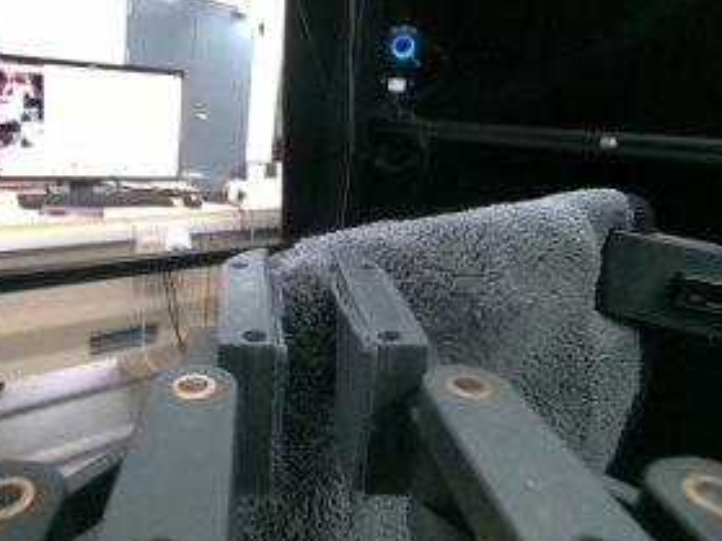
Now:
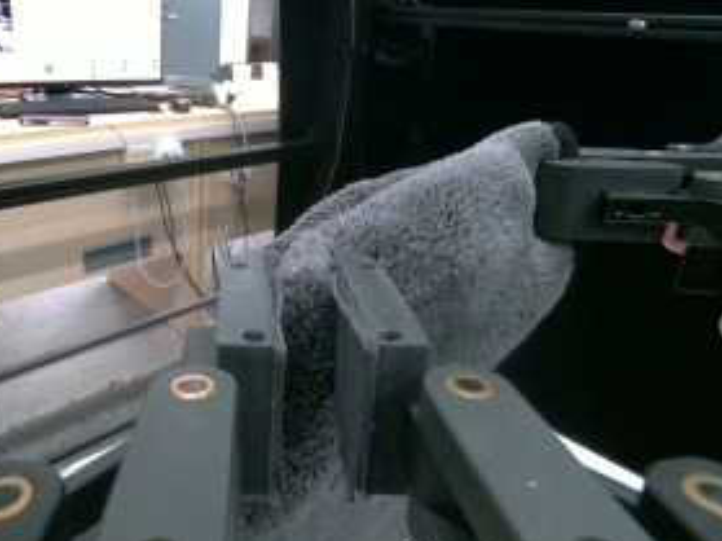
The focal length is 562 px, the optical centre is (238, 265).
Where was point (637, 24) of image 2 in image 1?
[609, 142]
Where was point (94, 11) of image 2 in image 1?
[119, 115]
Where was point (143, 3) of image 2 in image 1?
[164, 109]
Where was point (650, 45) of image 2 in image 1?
[625, 161]
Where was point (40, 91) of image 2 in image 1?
[64, 184]
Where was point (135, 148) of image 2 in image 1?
[146, 240]
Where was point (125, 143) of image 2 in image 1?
[136, 235]
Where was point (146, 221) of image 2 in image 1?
[151, 309]
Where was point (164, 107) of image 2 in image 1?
[177, 202]
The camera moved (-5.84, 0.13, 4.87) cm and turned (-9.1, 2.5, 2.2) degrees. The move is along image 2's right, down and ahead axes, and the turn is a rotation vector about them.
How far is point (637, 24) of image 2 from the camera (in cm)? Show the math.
Match in image 1: (609, 142)
Lens distortion: small
With the camera's turn undone = (609, 142) rotated by (9.1, -2.5, -2.2) degrees = (586, 35)
Parallax in x = 586 − 637 = -51 px
Pixels from centre = 586 − 238 = 348 px
Depth = (focal length × move right − pixels from centre × move ahead) ÷ parallax = (562 × (-5.84) − 348 × 4.87) ÷ (-51) = (-3282.08 − 1694.76) ÷ (-51) = -4976.84 ÷ (-51) = 97.6 cm
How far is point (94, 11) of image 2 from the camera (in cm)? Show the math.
Match in image 1: (119, 115)
Lens distortion: small
With the camera's turn undone = (119, 115) rotated by (9.1, -2.5, -2.2) degrees = (78, 18)
Parallax in x = 78 − 94 = -16 px
Pixels from centre = 78 − 238 = -160 px
Depth = (focal length × move right − pixels from centre × move ahead) ÷ parallax = (562 × (-5.84) − (-160) × 4.87) ÷ (-16) = (-3282.08 − (-779.2)) ÷ (-16) = -2502.88 ÷ (-16) = 156.4 cm
